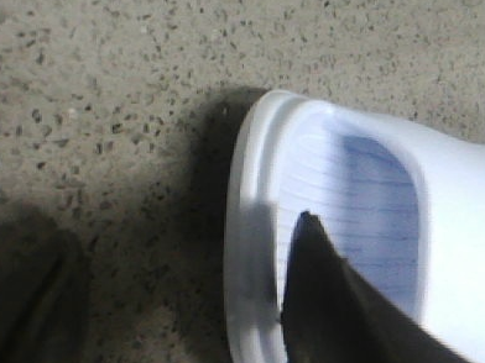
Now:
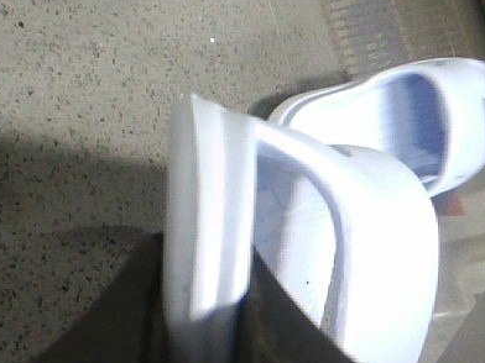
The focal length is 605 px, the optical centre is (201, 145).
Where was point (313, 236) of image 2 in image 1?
out of view
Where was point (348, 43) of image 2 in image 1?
out of view
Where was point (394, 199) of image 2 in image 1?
out of view
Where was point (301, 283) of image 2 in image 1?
out of view
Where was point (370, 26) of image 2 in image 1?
out of view
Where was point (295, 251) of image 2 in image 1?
out of view
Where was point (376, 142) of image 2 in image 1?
out of view
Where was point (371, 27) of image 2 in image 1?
out of view
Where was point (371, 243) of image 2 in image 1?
out of view
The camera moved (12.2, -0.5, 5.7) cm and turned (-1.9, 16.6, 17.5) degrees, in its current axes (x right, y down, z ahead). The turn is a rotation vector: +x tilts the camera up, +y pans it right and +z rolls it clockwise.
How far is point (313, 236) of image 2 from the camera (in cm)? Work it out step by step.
Match in image 1: out of view, so can't triangulate
Estimated depth ~ 20.3 cm
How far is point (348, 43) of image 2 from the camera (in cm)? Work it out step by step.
Match in image 1: out of view, so can't triangulate
Estimated depth ~ 61.4 cm
